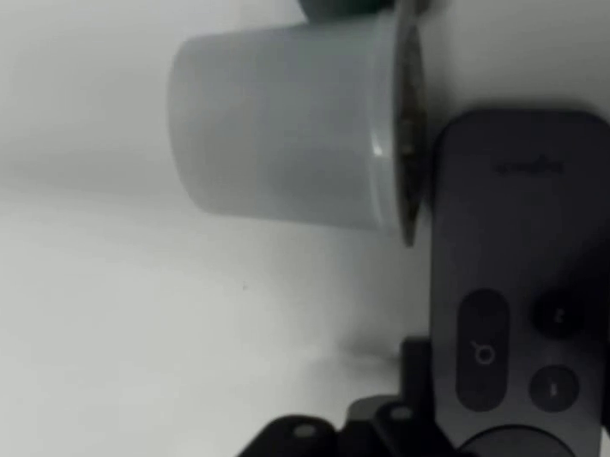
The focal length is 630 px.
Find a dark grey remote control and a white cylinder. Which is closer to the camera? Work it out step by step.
Dark grey remote control: pixel (528, 164), depth ≈ 15.0 cm
White cylinder: pixel (296, 99), depth ≈ 12.8 cm
Comparison: 12.8 < 15.0
Closer: white cylinder
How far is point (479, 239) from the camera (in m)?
0.15
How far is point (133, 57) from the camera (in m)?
0.15
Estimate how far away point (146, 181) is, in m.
0.16
